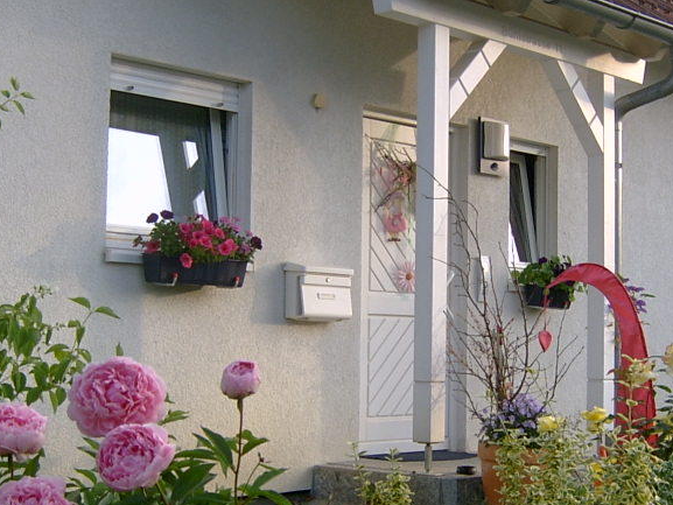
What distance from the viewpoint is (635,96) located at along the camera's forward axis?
350 inches

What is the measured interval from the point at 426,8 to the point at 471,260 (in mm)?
2209

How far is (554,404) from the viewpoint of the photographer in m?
9.00

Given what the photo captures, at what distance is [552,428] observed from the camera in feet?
14.8

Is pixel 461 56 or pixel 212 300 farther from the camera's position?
pixel 461 56

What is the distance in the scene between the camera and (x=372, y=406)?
799cm

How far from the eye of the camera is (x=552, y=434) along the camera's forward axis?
172 inches

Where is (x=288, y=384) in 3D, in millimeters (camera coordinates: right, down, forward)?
(-285, 786, 7272)

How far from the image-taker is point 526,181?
369 inches

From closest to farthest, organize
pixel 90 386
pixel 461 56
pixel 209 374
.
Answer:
pixel 90 386
pixel 209 374
pixel 461 56

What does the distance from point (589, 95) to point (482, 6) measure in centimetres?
131

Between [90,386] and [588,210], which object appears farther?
[588,210]

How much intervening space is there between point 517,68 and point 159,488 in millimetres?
7183

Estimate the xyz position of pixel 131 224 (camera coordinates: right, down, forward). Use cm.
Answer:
(-115, -16, 687)

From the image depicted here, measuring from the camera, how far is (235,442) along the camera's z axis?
101 inches

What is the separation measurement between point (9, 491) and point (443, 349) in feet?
16.4

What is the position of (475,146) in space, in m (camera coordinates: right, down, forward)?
(0.98, -0.74, 8.60)

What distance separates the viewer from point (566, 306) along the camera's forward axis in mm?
9016

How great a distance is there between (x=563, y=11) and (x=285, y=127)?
79.9 inches

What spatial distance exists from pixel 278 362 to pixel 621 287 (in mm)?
2092

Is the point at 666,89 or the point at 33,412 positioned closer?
the point at 33,412

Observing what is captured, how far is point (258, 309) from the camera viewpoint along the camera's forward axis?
23.5 ft

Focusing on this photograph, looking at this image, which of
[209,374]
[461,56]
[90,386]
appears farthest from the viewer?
[461,56]
